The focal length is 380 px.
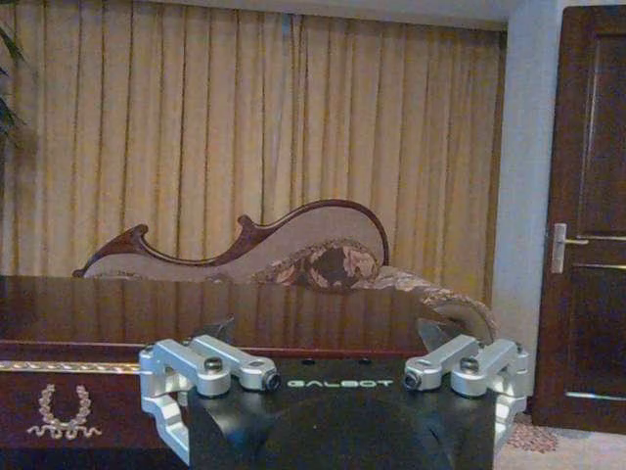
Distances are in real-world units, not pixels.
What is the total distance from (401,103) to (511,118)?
2.389 feet

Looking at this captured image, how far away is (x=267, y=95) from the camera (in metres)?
2.552

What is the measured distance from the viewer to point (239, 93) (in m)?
2.533

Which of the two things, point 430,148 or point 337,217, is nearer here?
point 337,217

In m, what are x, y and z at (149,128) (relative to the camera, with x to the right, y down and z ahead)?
(-1.050, -0.718, 2.502)

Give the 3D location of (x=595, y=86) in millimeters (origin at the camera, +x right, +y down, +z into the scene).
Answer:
(1311, -694, 1739)

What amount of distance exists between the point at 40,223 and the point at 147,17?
1.516 m

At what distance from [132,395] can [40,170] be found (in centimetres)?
256.1

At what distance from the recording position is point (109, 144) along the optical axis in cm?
249.5

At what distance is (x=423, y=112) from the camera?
265.1 centimetres

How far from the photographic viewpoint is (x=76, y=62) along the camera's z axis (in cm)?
244.8

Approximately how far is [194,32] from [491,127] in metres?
2.125

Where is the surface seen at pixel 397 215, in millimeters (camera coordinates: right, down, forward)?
(619, -154, 2675)

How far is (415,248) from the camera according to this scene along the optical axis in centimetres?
270.3

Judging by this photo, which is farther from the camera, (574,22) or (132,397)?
(574,22)

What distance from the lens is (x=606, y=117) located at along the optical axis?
1739 millimetres

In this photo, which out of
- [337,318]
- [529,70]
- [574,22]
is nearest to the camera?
[337,318]

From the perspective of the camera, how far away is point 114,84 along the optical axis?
97.41 inches

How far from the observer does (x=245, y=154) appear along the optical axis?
100.07 inches

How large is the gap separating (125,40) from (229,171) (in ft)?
3.522

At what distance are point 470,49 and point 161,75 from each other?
6.954 ft

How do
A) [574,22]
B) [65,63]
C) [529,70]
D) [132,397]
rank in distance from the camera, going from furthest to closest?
[65,63] > [529,70] > [574,22] > [132,397]

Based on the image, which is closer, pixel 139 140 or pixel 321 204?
pixel 321 204
